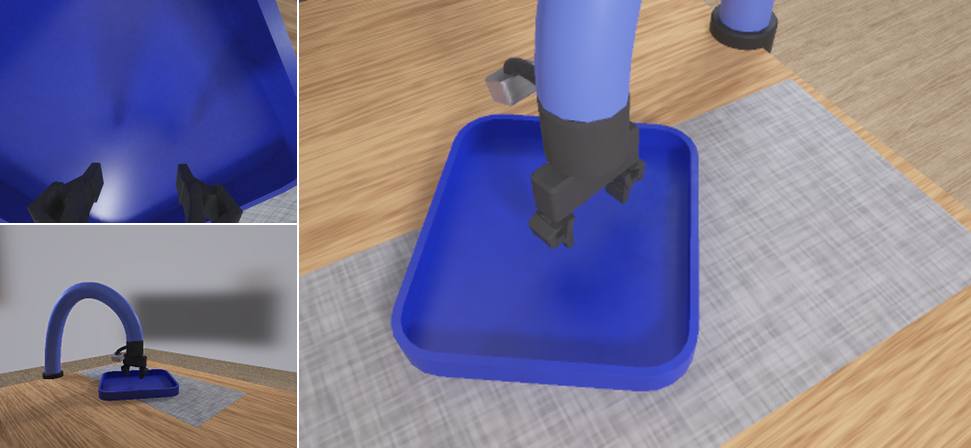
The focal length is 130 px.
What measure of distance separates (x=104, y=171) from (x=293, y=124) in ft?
0.603

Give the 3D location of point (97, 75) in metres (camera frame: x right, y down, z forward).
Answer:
(-0.042, -0.030, 0.111)

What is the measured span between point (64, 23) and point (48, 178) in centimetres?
15.9

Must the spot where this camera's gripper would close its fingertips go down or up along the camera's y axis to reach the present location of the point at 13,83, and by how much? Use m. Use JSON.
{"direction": "up", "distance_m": 0.077}

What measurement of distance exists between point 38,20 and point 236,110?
17.6 centimetres

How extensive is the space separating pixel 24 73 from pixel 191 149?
6.55 inches

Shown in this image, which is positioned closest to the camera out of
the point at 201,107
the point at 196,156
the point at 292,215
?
the point at 201,107

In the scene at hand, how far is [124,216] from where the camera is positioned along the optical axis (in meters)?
0.177

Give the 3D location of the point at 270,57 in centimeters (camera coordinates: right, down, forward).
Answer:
(8.1, -3.5, 8.8)

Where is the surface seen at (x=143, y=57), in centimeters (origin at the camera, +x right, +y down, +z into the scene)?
(-0.4, -4.3, 10.6)

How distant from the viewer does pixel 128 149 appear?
13.8cm

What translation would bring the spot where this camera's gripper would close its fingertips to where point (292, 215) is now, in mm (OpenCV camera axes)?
(206, 89, 68)

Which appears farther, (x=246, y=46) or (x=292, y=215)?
(x=292, y=215)

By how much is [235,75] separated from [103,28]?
0.112m

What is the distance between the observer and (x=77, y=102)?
0.391ft

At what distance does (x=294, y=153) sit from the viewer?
0.403 feet

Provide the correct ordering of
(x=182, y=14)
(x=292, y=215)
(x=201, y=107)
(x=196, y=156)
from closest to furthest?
(x=182, y=14) → (x=201, y=107) → (x=196, y=156) → (x=292, y=215)

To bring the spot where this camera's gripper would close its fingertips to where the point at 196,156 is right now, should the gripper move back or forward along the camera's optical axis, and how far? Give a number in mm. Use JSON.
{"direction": "forward", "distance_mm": 27}

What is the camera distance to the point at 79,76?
0.364 feet

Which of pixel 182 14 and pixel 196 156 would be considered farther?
pixel 196 156

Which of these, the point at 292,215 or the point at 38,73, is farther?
the point at 292,215

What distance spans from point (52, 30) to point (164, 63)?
3.44 inches

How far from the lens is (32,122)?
12.6cm

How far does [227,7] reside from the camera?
0.092 m

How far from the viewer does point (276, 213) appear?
18.2cm

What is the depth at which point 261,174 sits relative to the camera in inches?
5.46

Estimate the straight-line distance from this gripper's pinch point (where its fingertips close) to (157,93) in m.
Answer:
0.071
